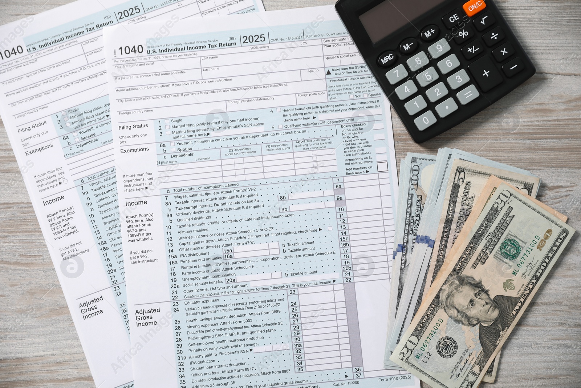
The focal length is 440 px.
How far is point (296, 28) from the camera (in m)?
0.336
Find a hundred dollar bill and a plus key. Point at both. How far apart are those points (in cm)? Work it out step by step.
Hundred dollar bill: at (406, 226), depth ≈ 32.6 cm
Plus key: at (486, 73), depth ≈ 31.1 cm
Difference across the image ≈ 12.2 cm
Depth difference = 32.6 − 31.1 = 1.5 cm
Total distance = √(difference across the image² + depth difference²) = √(12.2² + 1.5²) = 12.3 cm
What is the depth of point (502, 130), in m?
0.327
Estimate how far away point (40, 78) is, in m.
0.343
